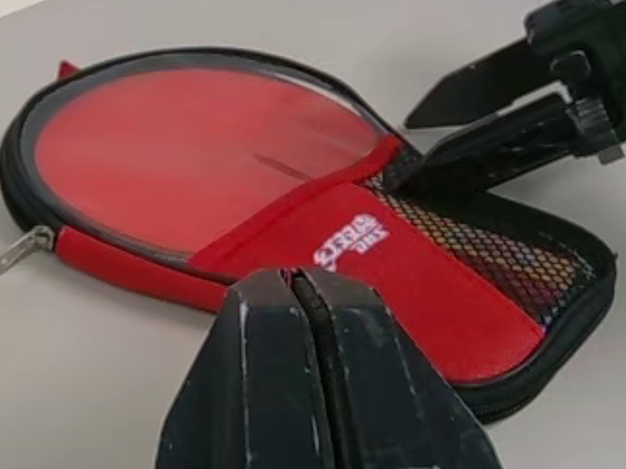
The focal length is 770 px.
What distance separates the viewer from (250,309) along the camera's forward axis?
7.8 cm

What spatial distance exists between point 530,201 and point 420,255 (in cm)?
7.9

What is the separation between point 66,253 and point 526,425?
7.07 inches

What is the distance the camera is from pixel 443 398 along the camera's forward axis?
71 millimetres

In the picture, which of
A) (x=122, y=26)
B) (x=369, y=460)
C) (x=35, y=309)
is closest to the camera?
(x=369, y=460)

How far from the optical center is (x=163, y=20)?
1.607 ft

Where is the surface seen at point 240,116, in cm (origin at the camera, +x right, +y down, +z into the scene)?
(-3.7, -6.0, 38.6)

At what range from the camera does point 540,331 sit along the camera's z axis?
0.284 metres

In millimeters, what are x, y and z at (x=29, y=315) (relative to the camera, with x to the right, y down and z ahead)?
(-105, 30, 273)

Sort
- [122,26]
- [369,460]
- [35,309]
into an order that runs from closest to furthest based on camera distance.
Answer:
1. [369,460]
2. [35,309]
3. [122,26]

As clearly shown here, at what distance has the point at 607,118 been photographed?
11.98 inches

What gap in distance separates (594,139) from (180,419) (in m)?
0.272

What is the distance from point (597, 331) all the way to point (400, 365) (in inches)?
9.71

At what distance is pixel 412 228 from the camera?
320 millimetres

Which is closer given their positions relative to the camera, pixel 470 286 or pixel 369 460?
pixel 369 460

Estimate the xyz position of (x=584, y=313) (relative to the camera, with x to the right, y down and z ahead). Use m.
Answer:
(0.100, 0.030, 0.296)

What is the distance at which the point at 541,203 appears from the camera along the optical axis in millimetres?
357

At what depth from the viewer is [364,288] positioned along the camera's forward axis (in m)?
0.085

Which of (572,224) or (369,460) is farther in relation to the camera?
(572,224)

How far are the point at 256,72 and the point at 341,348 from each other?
36.3 cm

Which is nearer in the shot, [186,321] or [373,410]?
[373,410]

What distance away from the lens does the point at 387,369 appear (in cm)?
7.1

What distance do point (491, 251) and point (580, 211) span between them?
0.063m
